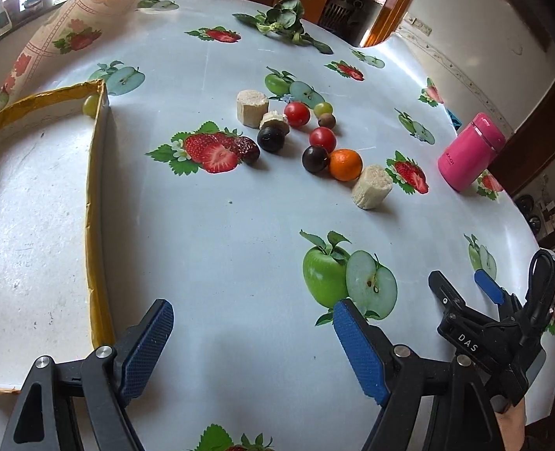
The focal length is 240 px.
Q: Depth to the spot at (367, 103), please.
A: ~359 mm.
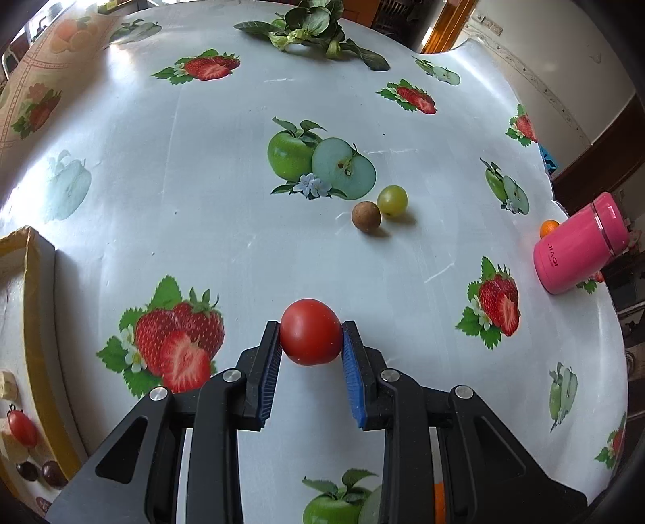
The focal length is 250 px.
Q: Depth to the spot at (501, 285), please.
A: ~178 mm.
